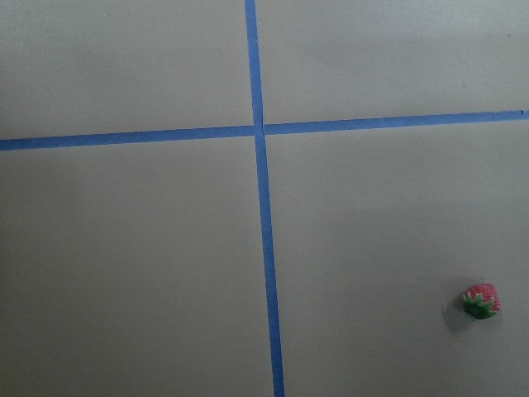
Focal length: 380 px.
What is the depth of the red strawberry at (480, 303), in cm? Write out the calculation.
True size ≈ 2.9 cm
Endpoints: (477, 286), (484, 318)
Apparent size = sqrt((484 - 477)^2 + (318 - 286)^2) = 33 px
Distance = focal length * true size / apparent size = 380 * 2.9 / 33 = 33.4 cm
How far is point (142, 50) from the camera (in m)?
0.353
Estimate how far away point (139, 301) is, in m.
0.348
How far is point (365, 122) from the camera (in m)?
0.369
